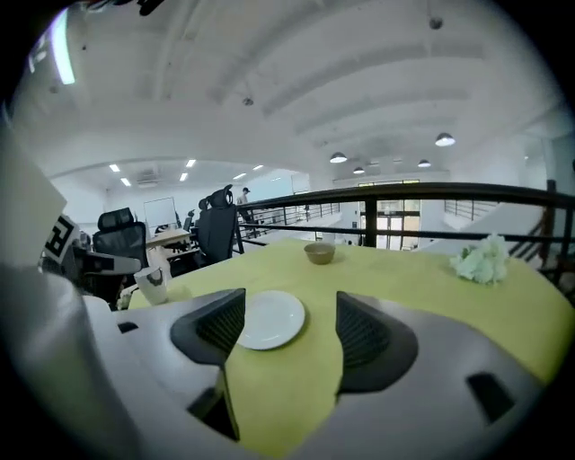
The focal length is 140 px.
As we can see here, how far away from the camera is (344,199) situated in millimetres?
673

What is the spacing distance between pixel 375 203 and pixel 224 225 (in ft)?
3.109

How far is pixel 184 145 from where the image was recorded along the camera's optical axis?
202.8cm

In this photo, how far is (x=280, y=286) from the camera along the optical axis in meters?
0.339

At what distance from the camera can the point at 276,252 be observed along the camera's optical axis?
1.956ft

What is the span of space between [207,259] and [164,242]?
2.354 ft

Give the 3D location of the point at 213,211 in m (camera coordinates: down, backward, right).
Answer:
(-0.131, -1.105, -0.669)

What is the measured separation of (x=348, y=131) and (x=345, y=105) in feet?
3.667

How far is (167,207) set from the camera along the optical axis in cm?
351.2

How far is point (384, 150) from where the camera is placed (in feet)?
13.613

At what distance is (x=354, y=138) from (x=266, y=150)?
10.406 feet

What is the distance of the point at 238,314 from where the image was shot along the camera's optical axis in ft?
0.252

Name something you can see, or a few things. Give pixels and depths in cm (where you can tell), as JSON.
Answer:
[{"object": "bowl", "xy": [318, 253]}, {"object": "plate", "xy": [270, 320], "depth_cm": 22.7}]

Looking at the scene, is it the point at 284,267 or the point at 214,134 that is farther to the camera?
the point at 214,134

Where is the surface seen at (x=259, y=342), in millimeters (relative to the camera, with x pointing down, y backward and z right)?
(188, -176, -48)

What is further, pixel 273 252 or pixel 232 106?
pixel 232 106

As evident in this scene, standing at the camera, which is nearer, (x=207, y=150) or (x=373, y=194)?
(x=373, y=194)

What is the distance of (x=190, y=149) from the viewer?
7.051 ft
